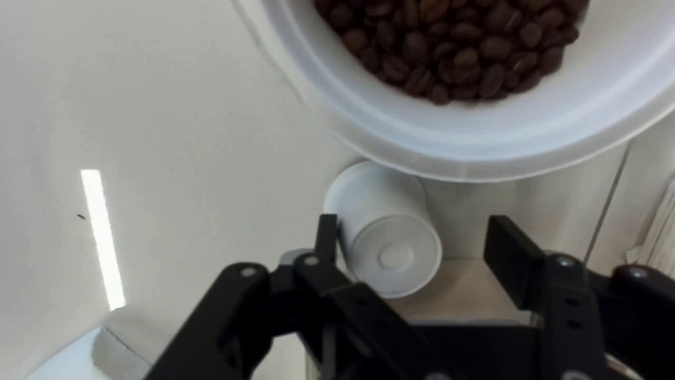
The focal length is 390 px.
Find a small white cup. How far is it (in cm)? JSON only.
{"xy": [390, 241], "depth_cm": 14.6}
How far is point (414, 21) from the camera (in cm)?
12.9
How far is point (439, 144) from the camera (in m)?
0.122
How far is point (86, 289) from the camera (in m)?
0.208
